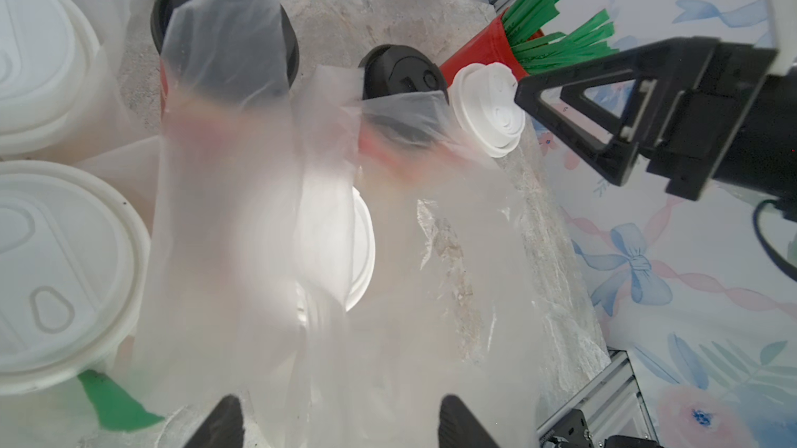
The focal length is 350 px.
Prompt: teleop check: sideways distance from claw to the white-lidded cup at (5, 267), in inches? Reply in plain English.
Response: I need to move sideways to line up with the white-lidded cup at (5, 267), and the move is 5.1 inches to the left.

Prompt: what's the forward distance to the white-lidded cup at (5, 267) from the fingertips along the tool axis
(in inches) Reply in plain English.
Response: Measured along the approach axis, the fingertips are short of the white-lidded cup at (5, 267) by 1.9 inches.

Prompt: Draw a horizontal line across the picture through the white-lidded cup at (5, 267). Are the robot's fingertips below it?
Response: Yes.

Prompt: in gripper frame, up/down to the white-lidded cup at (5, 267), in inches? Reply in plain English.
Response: The up/down offset of the white-lidded cup at (5, 267) from the tool axis, in the gripper's frame, is 0.4 inches up.

